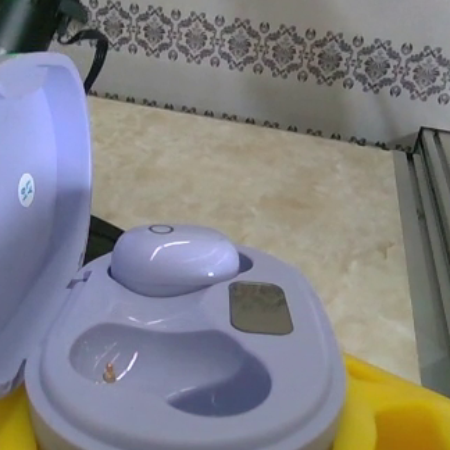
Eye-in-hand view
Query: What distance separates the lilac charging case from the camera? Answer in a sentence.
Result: The z-distance from the camera to the lilac charging case is 6.8 centimeters.
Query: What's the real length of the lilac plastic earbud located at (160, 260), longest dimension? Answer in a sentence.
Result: The real-world length of the lilac plastic earbud located at (160, 260) comes to approximately 2.1 centimeters.
